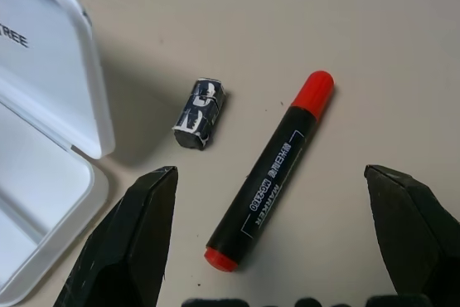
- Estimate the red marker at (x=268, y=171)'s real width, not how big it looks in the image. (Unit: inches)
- 0.7 inches
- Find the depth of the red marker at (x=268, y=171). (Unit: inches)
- 6.5 inches
